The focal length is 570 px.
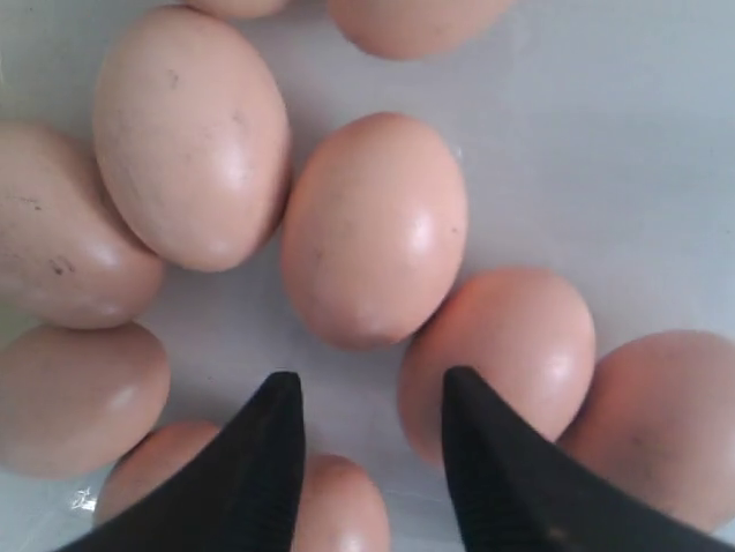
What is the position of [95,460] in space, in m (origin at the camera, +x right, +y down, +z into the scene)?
(-0.074, 0.050, 0.159)

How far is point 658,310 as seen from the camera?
0.164 m

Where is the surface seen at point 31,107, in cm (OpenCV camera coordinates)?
(-9.4, -4.7, 15.9)

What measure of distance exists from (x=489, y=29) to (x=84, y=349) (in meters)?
0.133

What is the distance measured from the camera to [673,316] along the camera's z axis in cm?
16.5

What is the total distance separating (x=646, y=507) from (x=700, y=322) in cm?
11.4

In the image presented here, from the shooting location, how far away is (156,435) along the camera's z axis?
17.2 centimetres

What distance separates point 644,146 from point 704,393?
2.48 inches

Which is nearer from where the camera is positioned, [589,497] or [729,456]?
[589,497]

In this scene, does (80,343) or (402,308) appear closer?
(402,308)

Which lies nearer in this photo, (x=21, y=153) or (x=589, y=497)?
(x=589, y=497)

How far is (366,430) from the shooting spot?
191mm

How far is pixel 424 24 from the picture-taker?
0.337 ft

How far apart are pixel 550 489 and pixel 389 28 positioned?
0.271ft

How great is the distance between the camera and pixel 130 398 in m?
0.158

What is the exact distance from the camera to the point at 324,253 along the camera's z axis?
0.117m

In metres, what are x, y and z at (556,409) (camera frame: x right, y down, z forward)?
(0.041, 0.029, 0.126)

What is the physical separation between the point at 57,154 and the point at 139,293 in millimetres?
37

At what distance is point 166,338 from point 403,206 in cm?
10.6

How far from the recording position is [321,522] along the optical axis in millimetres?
156

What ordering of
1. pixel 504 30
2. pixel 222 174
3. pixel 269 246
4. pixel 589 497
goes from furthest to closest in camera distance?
pixel 269 246 → pixel 504 30 → pixel 222 174 → pixel 589 497

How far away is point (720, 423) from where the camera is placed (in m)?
0.125

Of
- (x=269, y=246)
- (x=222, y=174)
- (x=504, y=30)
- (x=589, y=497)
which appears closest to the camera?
(x=589, y=497)
